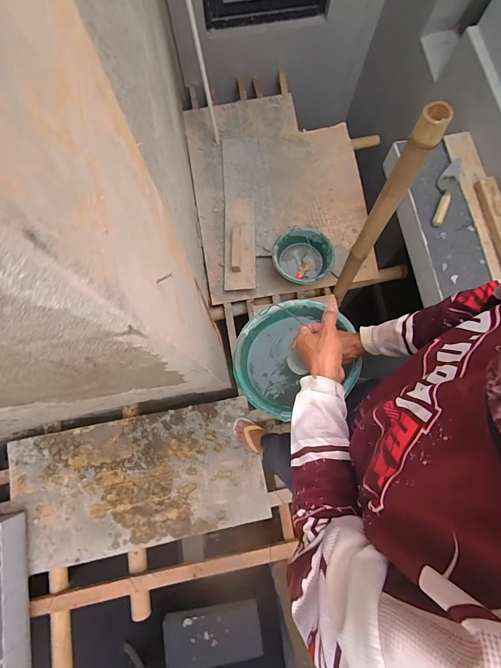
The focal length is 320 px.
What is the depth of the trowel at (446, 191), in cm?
121.9
